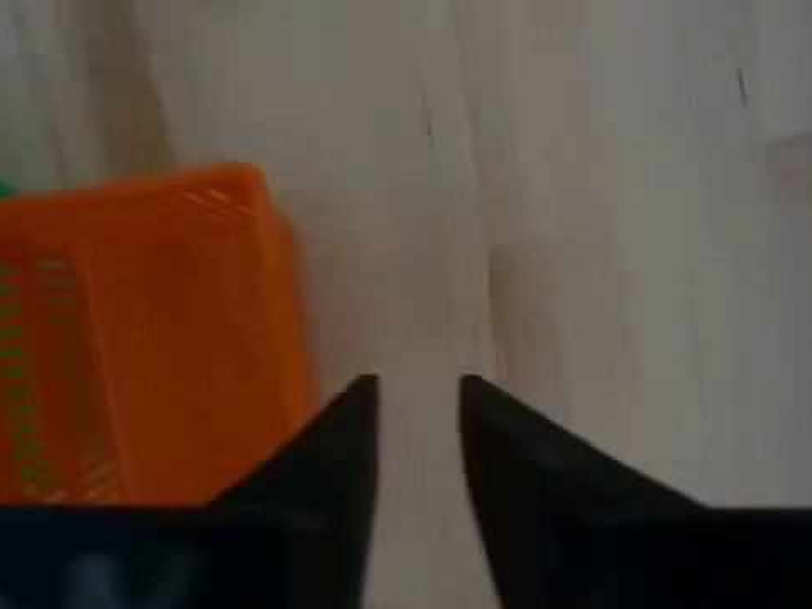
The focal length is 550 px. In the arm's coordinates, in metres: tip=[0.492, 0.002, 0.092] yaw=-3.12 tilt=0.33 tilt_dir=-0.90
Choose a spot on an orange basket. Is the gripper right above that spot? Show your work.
Orange basket: at (115, 295)
Where the gripper would land: (457, 339)
Error right in the image ~ -0.129 m
Error up in the image ~ 0.016 m
Image right, in the arm's axes = (cos(yaw), sin(yaw)) = (cos(-3.12), sin(-3.12)) = (-1.000, -0.022)
Image up, in the arm's axes = (-sin(yaw), cos(yaw)) = (0.022, -1.000)
Move = error right * image right + error up * image up = -0.129 * (-1.000, -0.022) + 0.016 * (0.022, -1.000) = (0.129, -0.013) m
New position = tip + move = (0.492, 0.002) + (0.129, -0.013) = (0.621, -0.011) m
Distance to move = sqrt(0.129**2 + (-0.013)**2) = 0.130 m
Lined up (within 0.02 m)? 0.130 >= 0.02, so no
